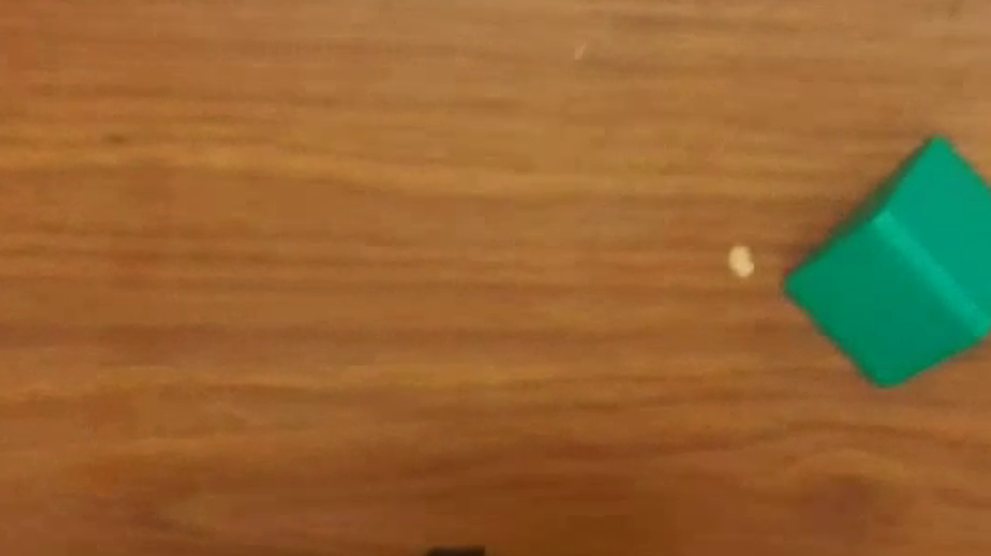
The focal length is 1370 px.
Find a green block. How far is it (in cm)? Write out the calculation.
Position in the image: (904, 288)
Opposite edges: (859, 209), (983, 338)
Apparent span = √((983 - 859)² + (338 - 209)²) = 179 px
Real span ≈ 3.1 cm
Depth = focal length · real span / apparent span = 1370 · 3.1 / 179 = 23.7 cm
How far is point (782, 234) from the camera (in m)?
0.254
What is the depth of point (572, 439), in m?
0.262
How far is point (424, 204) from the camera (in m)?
0.253
